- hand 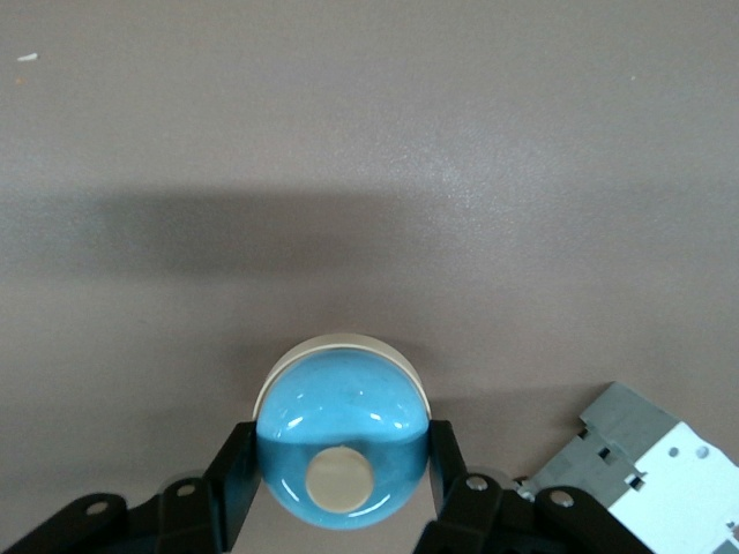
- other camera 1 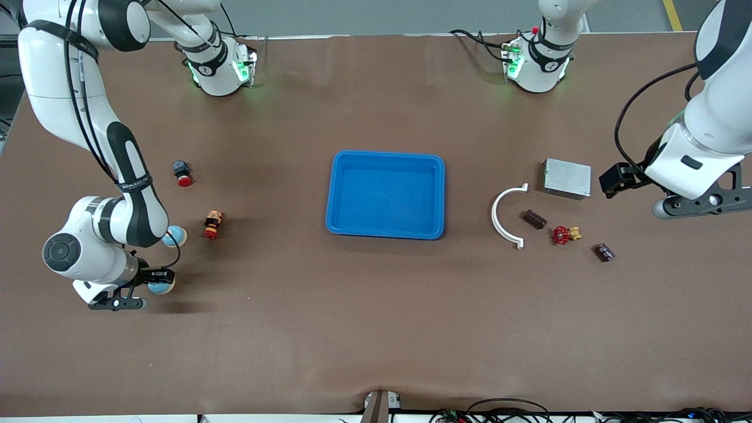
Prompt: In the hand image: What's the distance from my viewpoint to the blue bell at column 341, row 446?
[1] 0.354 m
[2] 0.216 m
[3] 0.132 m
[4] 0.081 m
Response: 3

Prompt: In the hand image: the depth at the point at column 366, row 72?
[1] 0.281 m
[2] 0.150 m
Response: 2

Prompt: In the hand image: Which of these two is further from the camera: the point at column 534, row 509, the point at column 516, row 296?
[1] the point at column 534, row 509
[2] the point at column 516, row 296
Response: 2

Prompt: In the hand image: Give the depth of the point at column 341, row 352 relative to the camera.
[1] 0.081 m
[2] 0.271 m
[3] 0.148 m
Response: 3

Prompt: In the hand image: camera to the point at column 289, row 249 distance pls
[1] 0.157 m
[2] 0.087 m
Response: 1

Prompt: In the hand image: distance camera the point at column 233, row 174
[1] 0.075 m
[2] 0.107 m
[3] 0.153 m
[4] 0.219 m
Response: 3

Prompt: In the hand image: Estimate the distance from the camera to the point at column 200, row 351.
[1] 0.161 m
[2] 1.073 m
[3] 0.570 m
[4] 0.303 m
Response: 1

